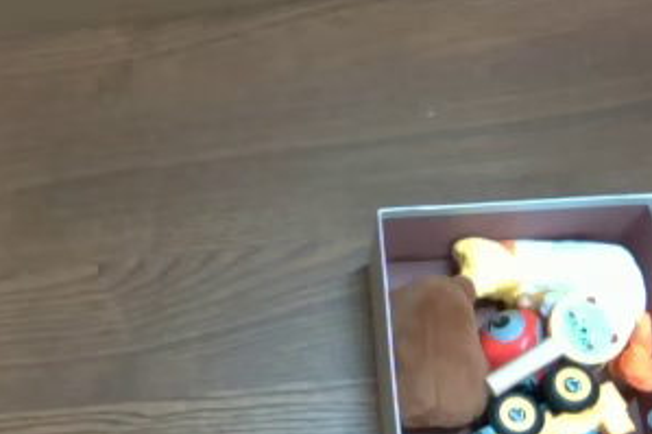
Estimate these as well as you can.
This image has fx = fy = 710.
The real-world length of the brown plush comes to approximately 3.9 in.
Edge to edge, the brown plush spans 2.2 in.
